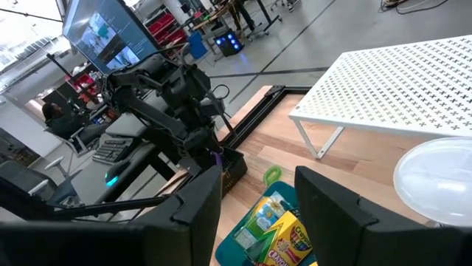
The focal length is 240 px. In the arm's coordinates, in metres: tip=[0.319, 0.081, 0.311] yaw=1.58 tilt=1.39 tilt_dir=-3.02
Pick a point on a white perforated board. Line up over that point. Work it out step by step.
White perforated board: at (399, 77)
Going straight down, the gripper lands: below the image
Offset right in the image ≈ 0.181 m
Offset up in the image ≈ 0.296 m
Image right, in the arm's axes = (cos(yaw), sin(yaw)) = (cos(1.58), sin(1.58)) = (-0.009, 1.000)
Image up, in the arm's axes = (-sin(yaw), cos(yaw)) = (-1.000, -0.009)
Move = offset right × image right + offset up × image up = 0.181 × (-0.009, 1.000) + 0.296 × (-1.000, -0.009) = (-0.298, 0.178) m
Goal = tip + move = (0.319, 0.081) + (-0.298, 0.178) = (0.021, 0.259) m
Distance to move = √((-0.298)² + 0.178²) = 0.347 m
Already lined up (within 0.02 m)? 0.347 ≥ 0.02, so no
